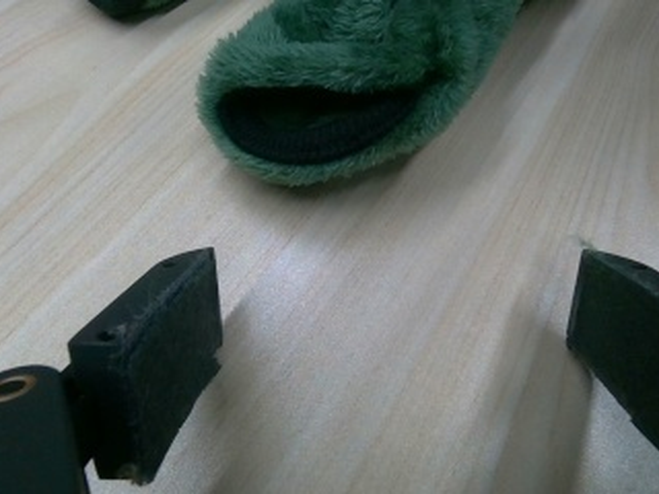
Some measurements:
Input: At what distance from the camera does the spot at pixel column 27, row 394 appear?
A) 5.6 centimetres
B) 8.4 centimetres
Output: A)
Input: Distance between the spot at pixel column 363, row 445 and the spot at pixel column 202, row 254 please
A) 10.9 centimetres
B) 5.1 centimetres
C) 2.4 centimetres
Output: B)
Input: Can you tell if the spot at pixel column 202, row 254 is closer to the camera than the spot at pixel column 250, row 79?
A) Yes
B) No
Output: A)
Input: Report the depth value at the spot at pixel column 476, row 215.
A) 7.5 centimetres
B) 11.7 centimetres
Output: B)
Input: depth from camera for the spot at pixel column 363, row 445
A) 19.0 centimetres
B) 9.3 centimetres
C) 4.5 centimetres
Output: B)
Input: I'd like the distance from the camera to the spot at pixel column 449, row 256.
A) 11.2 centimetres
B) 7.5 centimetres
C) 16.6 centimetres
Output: A)
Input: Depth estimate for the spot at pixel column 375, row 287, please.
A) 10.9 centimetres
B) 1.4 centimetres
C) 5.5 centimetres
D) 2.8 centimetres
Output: A)
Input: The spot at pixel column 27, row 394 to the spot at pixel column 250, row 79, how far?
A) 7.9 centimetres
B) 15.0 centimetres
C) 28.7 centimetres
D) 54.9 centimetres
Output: A)
